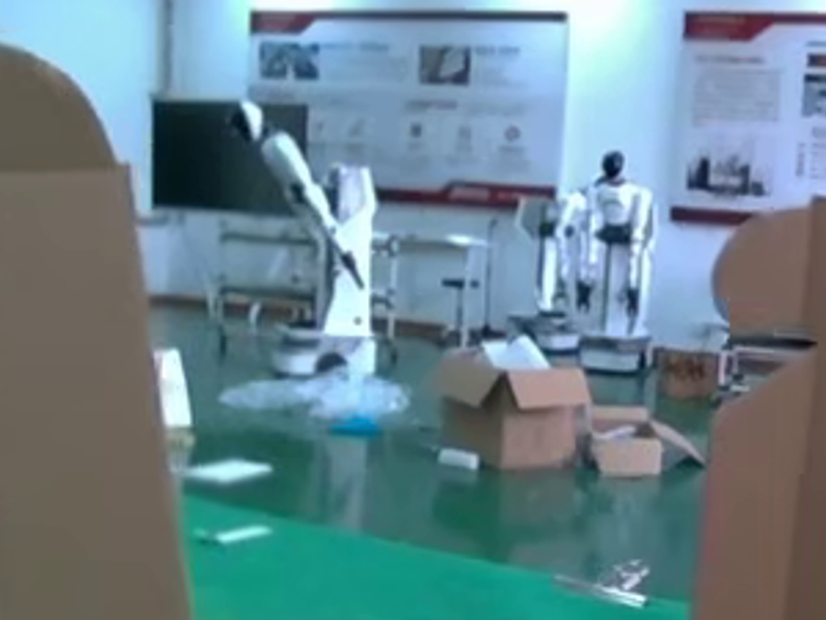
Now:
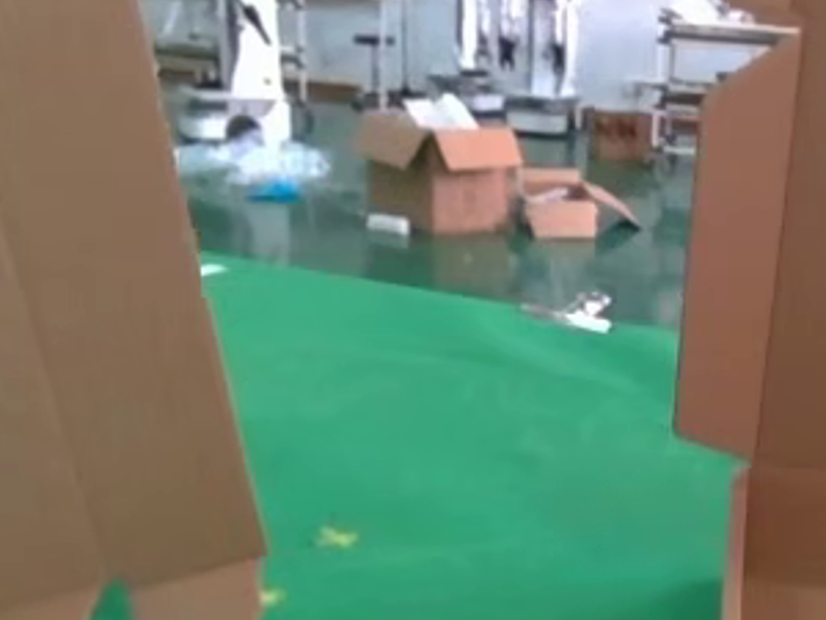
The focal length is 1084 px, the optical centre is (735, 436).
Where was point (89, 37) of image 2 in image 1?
[96, 370]
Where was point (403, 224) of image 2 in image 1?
[472, 459]
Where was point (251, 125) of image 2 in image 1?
[339, 361]
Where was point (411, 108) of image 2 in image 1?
[488, 349]
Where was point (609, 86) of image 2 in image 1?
[680, 327]
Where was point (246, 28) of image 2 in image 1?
[342, 273]
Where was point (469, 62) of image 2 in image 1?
[548, 303]
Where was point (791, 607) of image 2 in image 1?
out of view
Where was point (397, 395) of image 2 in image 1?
out of view
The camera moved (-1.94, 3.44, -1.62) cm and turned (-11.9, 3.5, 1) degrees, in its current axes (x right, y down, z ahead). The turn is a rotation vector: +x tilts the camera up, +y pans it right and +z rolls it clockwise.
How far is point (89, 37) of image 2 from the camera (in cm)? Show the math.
Same point in image 1: (96, 370)
Lens distortion: too large to triangulate
Depth by eye ≈ 29.4 cm
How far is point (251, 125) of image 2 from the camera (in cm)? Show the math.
Same point in image 1: (339, 361)
Lens distortion: small
Without the rotation = (339, 361) rotated by (11.9, -3.5, -1) degrees = (242, 131)
Shift in x = 242 - 251 = -9 px, too small to triangulate
Depth by eye ≈ 422.2 cm
